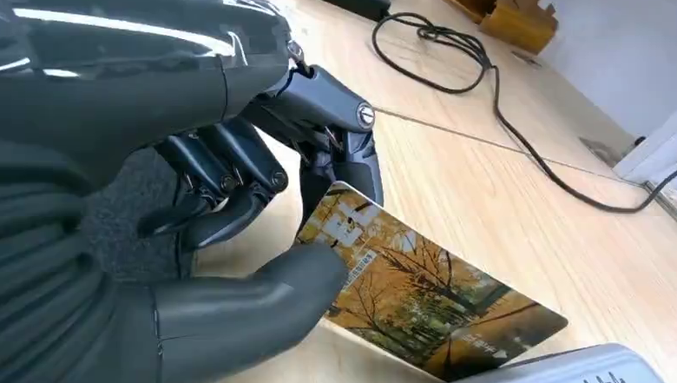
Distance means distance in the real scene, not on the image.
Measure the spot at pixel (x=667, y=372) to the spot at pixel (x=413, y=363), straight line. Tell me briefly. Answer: About 6.1 in apart.
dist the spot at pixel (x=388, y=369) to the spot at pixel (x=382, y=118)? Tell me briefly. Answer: roughly 6.8 in
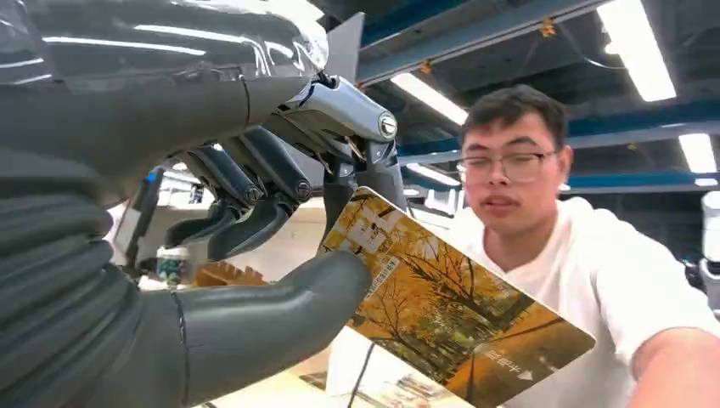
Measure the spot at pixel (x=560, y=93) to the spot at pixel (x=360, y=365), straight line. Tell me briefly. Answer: About 136.7 in apart.
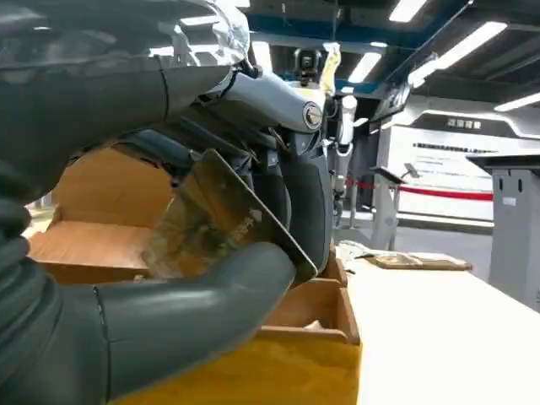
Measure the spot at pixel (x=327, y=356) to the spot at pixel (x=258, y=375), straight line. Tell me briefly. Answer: About 1.2 in apart.
